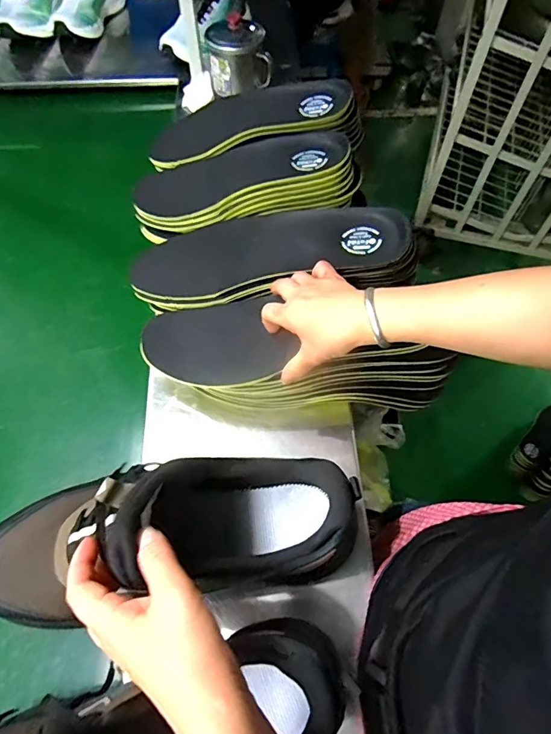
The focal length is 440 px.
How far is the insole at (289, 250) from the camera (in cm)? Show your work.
Opposite edges: (130, 273), (414, 240)
True size ≈ 32.4 cm
Apparent size = √((414 − 130)² + (273 − 240)²) = 286 px
Depth = focal length × true size ÷ apparent size = 440 × 32.4 ÷ 286 = 49.8 cm
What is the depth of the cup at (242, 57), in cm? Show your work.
Opposite edges: (229, 17), (246, 91)
True size ≈ 12.9 cm
Apparent size = √((246 − 229)² + (91 − 17)²) = 76 px
Depth = focal length × true size ÷ apparent size = 440 × 12.9 ÷ 76 = 74.7 cm
